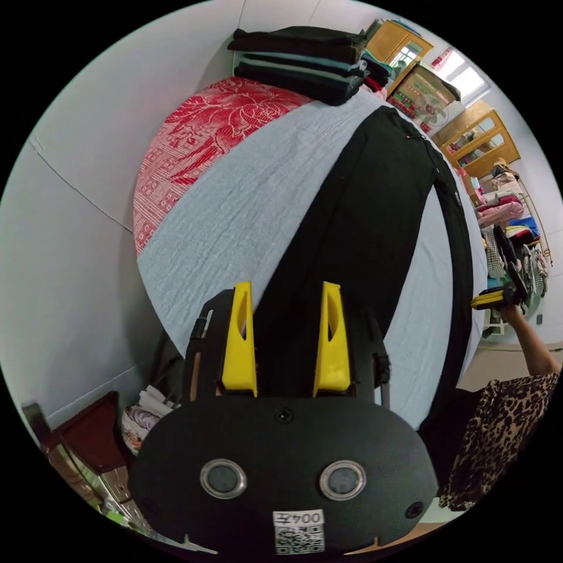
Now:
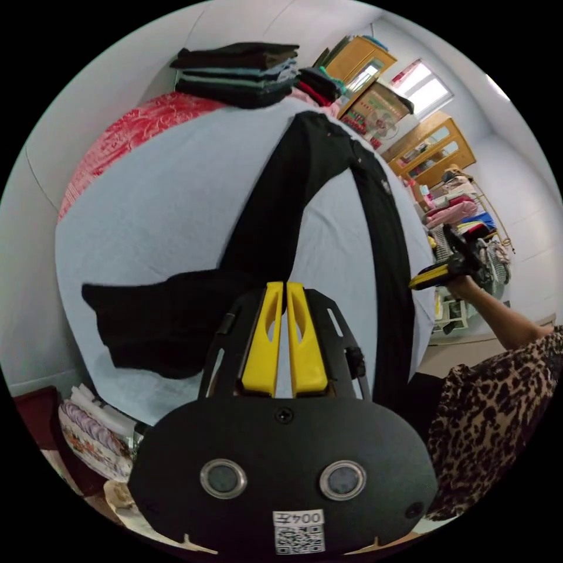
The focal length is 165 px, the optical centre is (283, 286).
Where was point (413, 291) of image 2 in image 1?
[473, 310]
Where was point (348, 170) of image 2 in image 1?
[432, 185]
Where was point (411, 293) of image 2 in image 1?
[471, 311]
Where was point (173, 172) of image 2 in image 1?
[301, 193]
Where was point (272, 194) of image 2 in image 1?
[394, 228]
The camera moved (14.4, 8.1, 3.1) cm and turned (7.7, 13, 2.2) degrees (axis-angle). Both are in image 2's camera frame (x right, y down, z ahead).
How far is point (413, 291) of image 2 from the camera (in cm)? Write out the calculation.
Match in image 1: (473, 310)
Lens distortion: too large to triangulate
Estimated depth: about 38.2 cm
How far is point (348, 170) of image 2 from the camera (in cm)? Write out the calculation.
Match in image 1: (432, 185)
Lens distortion: too large to triangulate
Estimated depth: about 39.0 cm
